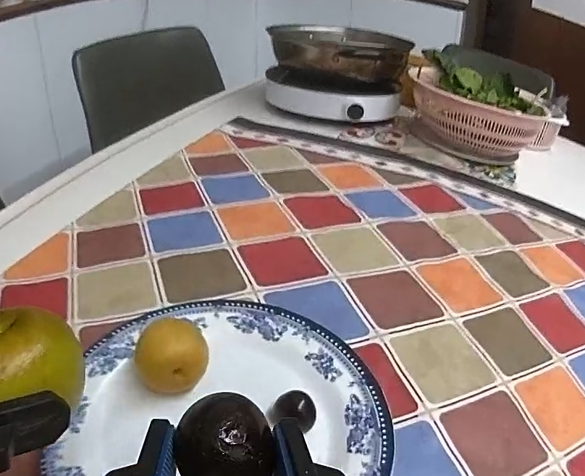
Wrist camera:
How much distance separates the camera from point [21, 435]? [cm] ~9.5 cm.
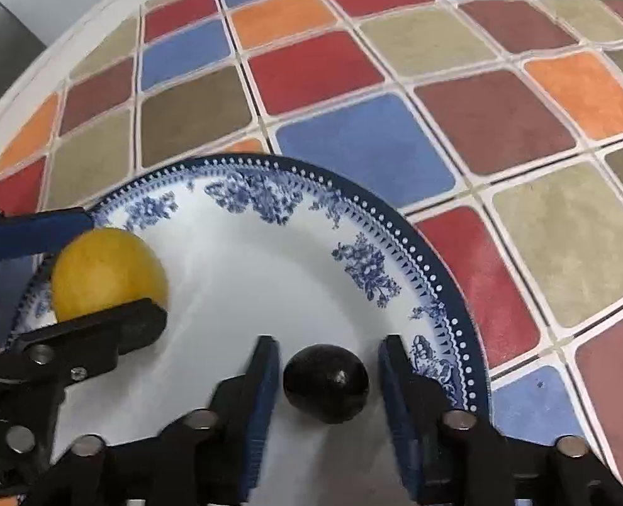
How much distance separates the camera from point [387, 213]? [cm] ~14.4 cm.
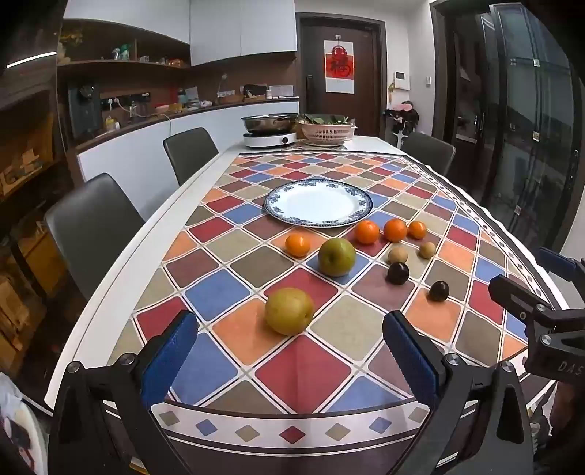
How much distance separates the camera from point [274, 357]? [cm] ~20.1 cm.
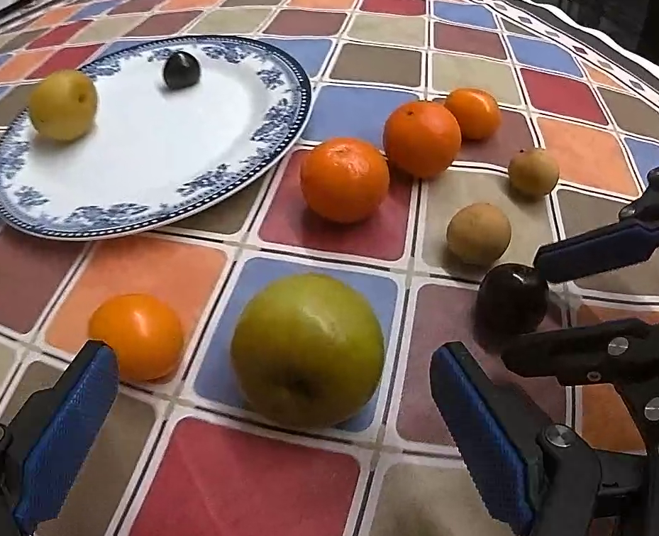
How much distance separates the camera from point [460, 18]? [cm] ~37.1 cm.
